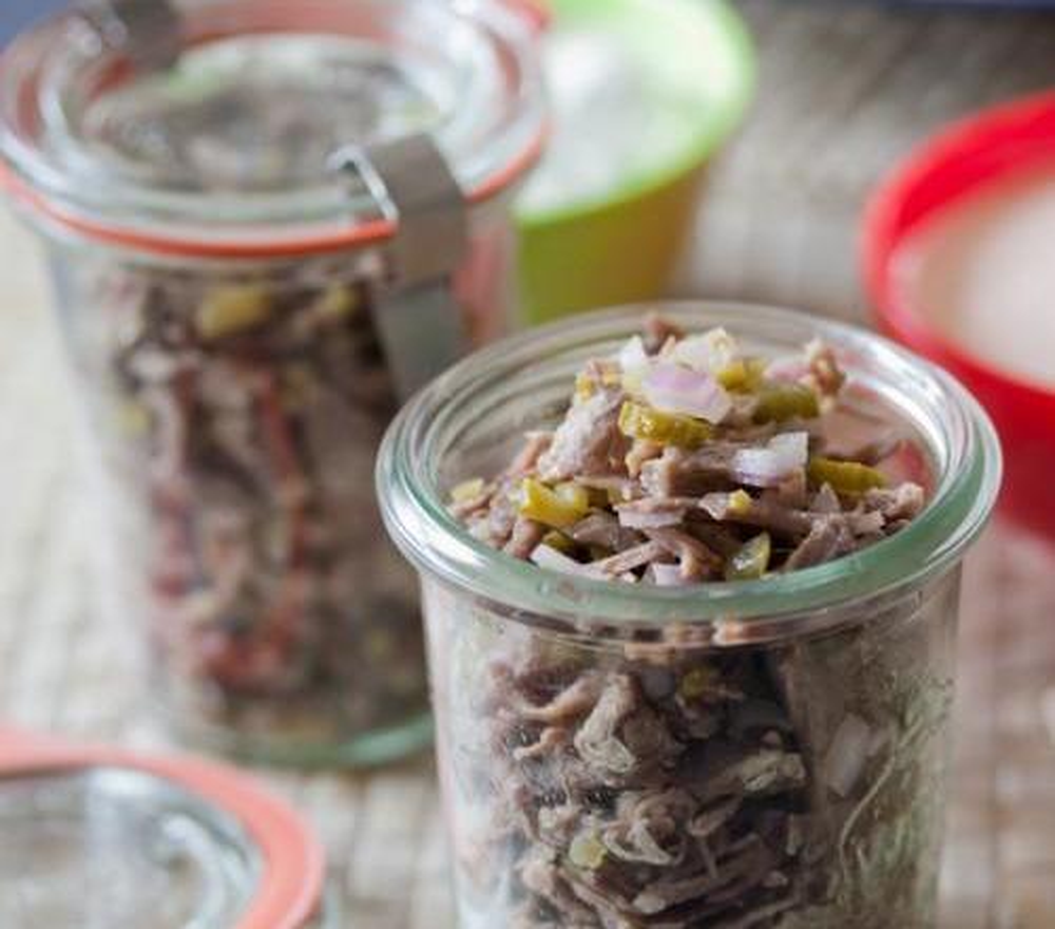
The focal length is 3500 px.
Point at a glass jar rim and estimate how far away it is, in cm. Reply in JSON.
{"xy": [712, 598], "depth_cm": 41.0}
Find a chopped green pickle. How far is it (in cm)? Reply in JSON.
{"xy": [663, 427], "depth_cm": 42.6}
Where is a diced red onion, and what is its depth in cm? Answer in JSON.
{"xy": [686, 393], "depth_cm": 43.1}
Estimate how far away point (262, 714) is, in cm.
55.1
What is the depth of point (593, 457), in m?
0.431
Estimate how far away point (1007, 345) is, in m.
0.563
